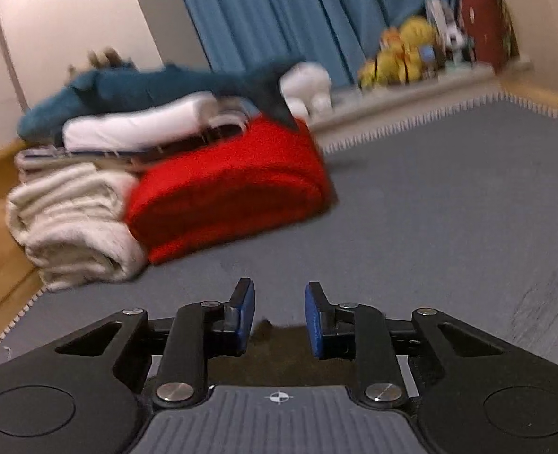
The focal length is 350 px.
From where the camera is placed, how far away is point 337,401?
0.189 feet

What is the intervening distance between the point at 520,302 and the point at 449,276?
0.139 meters

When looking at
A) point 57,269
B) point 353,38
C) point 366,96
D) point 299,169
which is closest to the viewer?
point 299,169

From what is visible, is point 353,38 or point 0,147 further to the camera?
point 353,38

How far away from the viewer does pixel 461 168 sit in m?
0.833

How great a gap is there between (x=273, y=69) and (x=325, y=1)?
1119mm

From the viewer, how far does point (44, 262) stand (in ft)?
3.647

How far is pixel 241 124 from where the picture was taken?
98.4 centimetres

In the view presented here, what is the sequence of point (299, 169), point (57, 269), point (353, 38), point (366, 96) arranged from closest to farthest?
point (299, 169), point (57, 269), point (366, 96), point (353, 38)

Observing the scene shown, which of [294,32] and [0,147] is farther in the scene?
[294,32]

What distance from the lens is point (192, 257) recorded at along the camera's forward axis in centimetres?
103.7

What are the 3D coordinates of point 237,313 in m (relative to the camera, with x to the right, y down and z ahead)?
(-0.012, 0.025, 0.100)

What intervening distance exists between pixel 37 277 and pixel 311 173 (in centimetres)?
117.1

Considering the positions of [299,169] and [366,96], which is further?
[366,96]

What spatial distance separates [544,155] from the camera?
694mm

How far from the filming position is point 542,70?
107.5 centimetres

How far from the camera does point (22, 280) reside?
1.130 meters

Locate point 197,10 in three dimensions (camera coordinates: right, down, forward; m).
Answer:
(-0.475, -1.231, 1.721)

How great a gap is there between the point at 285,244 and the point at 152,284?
0.414 meters

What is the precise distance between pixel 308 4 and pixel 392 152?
1144 millimetres

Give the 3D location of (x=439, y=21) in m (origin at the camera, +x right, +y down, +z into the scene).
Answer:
(0.751, -0.960, 1.338)

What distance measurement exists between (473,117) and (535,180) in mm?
606

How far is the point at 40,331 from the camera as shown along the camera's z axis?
0.933 m
